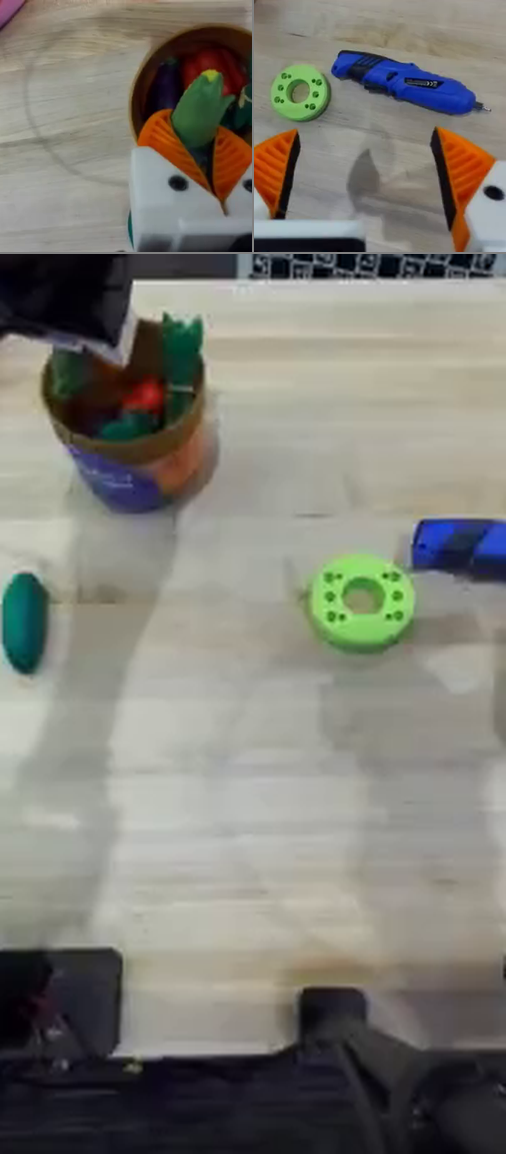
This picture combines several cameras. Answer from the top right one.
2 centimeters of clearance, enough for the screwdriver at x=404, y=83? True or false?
False

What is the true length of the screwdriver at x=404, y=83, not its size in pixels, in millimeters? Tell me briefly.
Measured along its longest side, the screwdriver at x=404, y=83 is about 219 millimeters.

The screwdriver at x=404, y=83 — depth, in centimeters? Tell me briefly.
The screwdriver at x=404, y=83 sits 35.8 centimeters from the camera.

